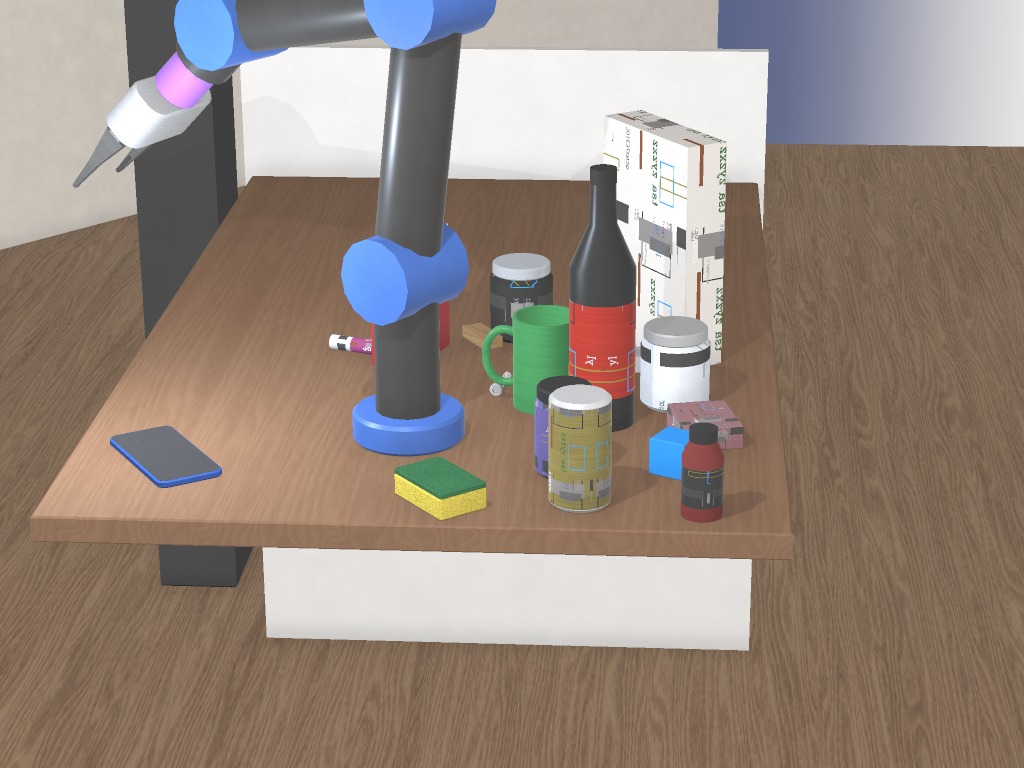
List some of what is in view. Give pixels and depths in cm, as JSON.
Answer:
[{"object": "box", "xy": [671, 217], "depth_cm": 282.5}, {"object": "battery", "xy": [350, 344], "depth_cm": 292.8}]

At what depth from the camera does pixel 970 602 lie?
13.488ft

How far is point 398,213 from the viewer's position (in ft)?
8.32

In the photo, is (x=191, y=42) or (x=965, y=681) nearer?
(x=191, y=42)

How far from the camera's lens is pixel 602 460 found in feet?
8.04

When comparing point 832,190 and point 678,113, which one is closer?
point 678,113

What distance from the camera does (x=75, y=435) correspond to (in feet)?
15.99

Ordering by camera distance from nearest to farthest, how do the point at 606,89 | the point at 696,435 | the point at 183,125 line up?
1. the point at 696,435
2. the point at 183,125
3. the point at 606,89

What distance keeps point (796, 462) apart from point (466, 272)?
7.262 feet

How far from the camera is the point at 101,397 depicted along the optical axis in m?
5.08

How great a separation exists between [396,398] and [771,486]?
42.7cm

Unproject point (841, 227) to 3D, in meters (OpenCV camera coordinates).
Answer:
(0.875, -0.416, 6.246)

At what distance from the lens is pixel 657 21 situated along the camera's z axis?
7.83 meters

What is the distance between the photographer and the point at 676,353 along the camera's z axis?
8.862 ft

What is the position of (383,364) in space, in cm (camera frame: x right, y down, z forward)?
(-14.3, -2.2, 261.1)

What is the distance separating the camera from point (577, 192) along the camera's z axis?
3.61m

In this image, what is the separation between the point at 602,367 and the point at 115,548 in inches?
75.43

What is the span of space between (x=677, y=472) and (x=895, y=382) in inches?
105.65
